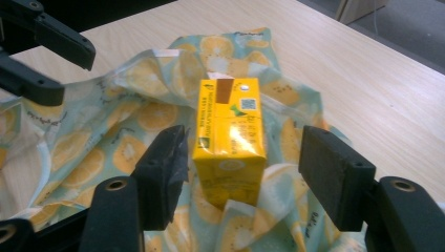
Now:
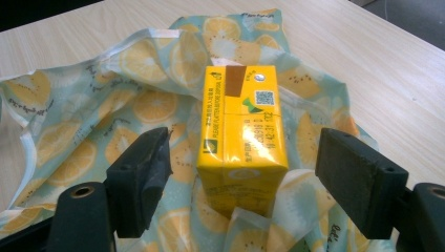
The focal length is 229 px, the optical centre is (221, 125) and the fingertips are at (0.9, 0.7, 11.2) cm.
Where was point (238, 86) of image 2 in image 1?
[227, 95]
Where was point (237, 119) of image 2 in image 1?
[225, 121]
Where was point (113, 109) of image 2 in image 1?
[120, 119]
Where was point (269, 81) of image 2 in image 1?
[252, 90]
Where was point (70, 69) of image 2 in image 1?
[83, 85]
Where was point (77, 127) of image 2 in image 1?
[87, 136]
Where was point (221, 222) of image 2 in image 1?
[216, 214]
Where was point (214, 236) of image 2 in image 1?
[210, 227]
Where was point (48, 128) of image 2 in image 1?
[62, 137]
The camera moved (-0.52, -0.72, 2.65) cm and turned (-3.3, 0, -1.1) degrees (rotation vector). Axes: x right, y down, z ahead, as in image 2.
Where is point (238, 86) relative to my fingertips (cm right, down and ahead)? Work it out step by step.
Match in image 1: (227, 95)
Lens distortion: small, but there's too little parallax to triangulate reliably
Depth by eye ≈ 12.1 cm
Right of the camera = (x - centre x) * depth / focal length = (238 - 221) * 12.1 / 229 = 0.9 cm
Down from the camera = (y - centre y) * depth / focal length = (86 - 125) * 12.1 / 229 = -2.1 cm
Offset = (right, down, depth) - fingertips = (0.9, -2.1, 12.1) - (0.9, 0.7, 11.2) = (0.0, -2.8, 0.9) cm
Between the fingers? no
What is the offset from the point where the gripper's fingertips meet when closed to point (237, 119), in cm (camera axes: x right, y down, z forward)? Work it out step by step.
Match in image 1: (225, 121)
Lens distortion: small
With the camera's turn undone = (225, 121) rotated by (3.3, 0, 1.1) degrees = (225, 108)
Shift in x = 225 - 237 = -12 px
Pixels from centre = 225 - 221 = 4 px
Depth = (focal length * move right - pixels from centre * move ahead) / shift = (229 * (-0.52) - 4 * 2.65) / (-12) = (-119.08 - 10.6) / (-12) = -129.68 / (-12) = 10.8 cm
Right of the camera = (x - centre x) * depth / focal length = (237 - 221) * 10.8 / 229 = 0.8 cm
Down from the camera = (y - centre y) * depth / focal length = (119 - 125) * 10.8 / 229 = -0.3 cm
Offset = (right, down, depth) - fingertips = (0.8, -0.3, 10.8) - (0.9, 0.7, 11.2) = (-0.1, -1.0, -0.4) cm
Between the fingers? maybe
